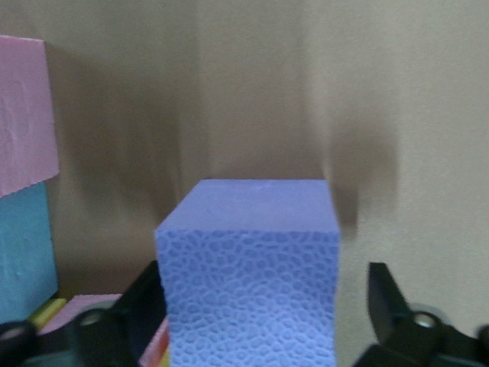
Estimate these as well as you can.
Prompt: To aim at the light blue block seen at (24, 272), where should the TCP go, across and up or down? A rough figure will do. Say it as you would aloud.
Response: eleven centimetres left; one centimetre up

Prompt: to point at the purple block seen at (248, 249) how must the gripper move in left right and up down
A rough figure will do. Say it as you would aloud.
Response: zero centimetres left; three centimetres up

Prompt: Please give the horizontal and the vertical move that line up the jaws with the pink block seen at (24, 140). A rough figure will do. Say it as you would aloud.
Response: ten centimetres left; seven centimetres up

